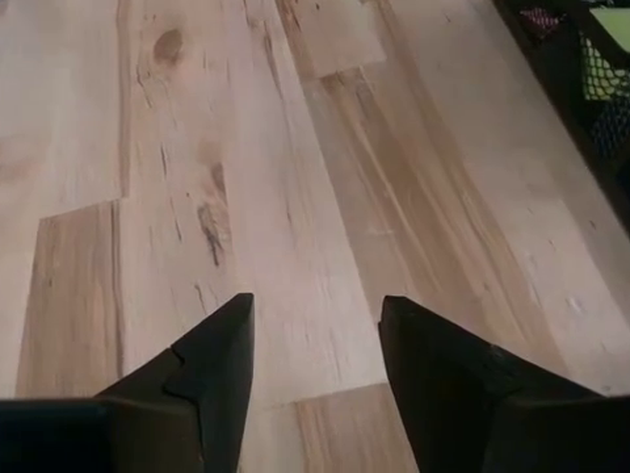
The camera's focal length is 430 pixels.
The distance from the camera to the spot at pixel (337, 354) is 0.142 m.
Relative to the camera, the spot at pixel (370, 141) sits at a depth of 0.186 m.
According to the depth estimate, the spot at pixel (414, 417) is 0.088 m from the camera.
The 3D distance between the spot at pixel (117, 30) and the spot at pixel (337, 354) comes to 0.236 m.
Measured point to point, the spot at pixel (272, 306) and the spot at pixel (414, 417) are 0.075 m apart.
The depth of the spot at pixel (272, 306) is 0.153 m.
